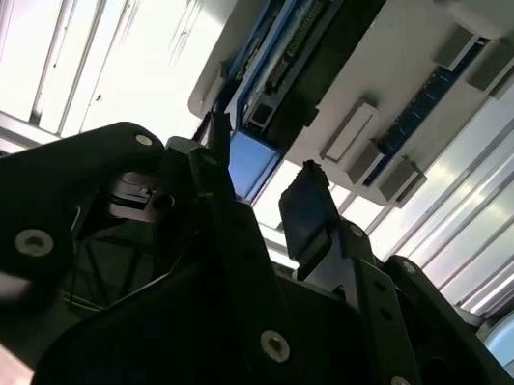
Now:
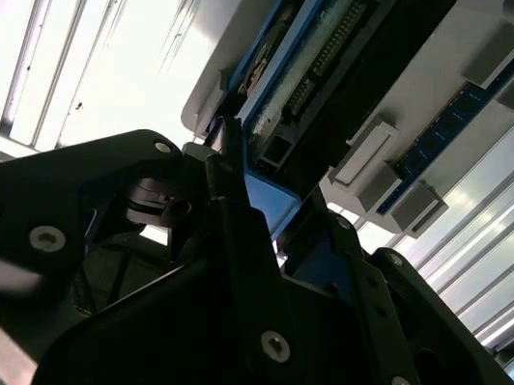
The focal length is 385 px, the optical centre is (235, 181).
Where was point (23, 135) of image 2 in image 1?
[50, 125]
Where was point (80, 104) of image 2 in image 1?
[100, 96]
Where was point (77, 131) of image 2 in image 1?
[97, 120]
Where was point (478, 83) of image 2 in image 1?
[446, 66]
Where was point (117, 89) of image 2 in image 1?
[131, 81]
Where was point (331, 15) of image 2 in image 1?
[302, 11]
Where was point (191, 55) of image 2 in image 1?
[195, 50]
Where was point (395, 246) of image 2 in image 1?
[384, 219]
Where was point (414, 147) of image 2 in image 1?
[395, 125]
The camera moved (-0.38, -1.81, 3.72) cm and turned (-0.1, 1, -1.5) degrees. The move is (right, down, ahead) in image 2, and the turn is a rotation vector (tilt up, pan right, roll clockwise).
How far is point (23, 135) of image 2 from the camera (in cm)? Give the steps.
Same point in image 1: (50, 125)
Lens distortion: small
Without the rotation = (50, 125) rotated by (0.1, -1, 1.5) degrees = (43, 119)
Disparity in x = 43 − 23 = 20 px
Pixels from centre = 43 − 235 = -192 px
Depth = (focal length × move right − pixels from centre × move ahead) ÷ disparity = (385 × (-0.38) − (-192) × 3.72) ÷ 20 = (-146.3 − (-714.24)) ÷ 20 = 567.94 ÷ 20 = 28.4 cm
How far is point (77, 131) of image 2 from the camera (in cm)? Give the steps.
Same point in image 1: (97, 120)
Lens distortion: small
Without the rotation = (97, 120) rotated by (0.1, -1, 1.5) degrees = (91, 115)
Disparity in y = 115 − 131 = -16 px
Pixels from centre = 115 − 181 = -66 px
Depth = (focal length × move down − pixels from centre × move ahead) ÷ disparity = (385 × (-1.81) − (-66) × 3.72) ÷ (-16) = (-696.85 − (-245.52)) ÷ (-16) = -451.33 ÷ (-16) = 28.2 cm
